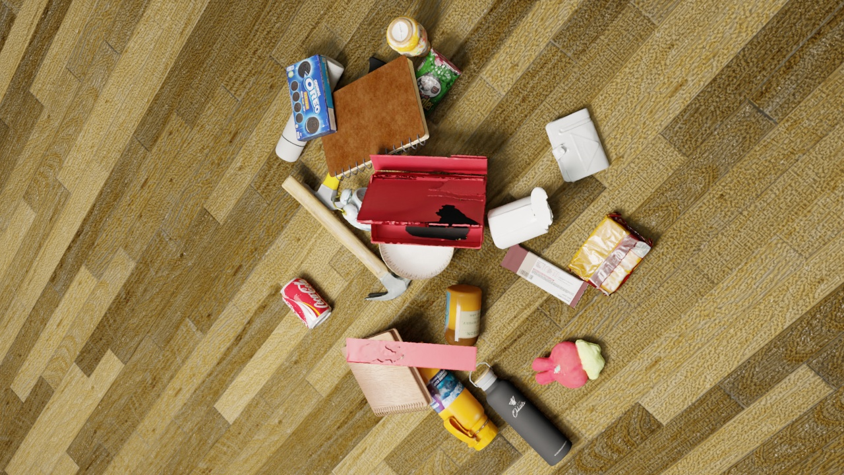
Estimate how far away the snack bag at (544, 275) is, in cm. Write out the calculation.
Opposite edges: (506, 252), (581, 295)
True span parallel to the image plane ≈ 16.3 cm
Span in the image = √((581 - 506)² + (295 - 252)²) = 86 px
Focal length ≈ 610 px
Depth = focal length · true span / span in the image = 610 · 16.3 / 86 = 115.6 cm
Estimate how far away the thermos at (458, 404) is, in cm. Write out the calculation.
Opposite edges: (419, 367), (487, 445)
True span parallel to the image plane ≈ 20.6 cm
Span in the image = √((487 - 419)² + (445 - 367)²) = 103 px
Depth = focal length · true span / span in the image = 610 · 20.6 / 103 = 122.0 cm
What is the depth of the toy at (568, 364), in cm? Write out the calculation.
Opposite edges: (532, 364), (605, 364)
True span parallel to the image plane ≈ 13.6 cm
Span in the image = 605 - 532 = 73 px
Depth = focal length · true span / span in the image = 610 · 13.6 / 73 = 113.6 cm
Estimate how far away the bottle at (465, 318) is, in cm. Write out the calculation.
Opposite edges: (464, 284), (461, 345)
True span parallel to the image plane ≈ 12.0 cm
Span in the image = √((464 - 461)² + (345 - 284)²) = 61 px
Depth = focal length · true span / span in the image = 610 · 12.0 / 61 = 120.0 cm
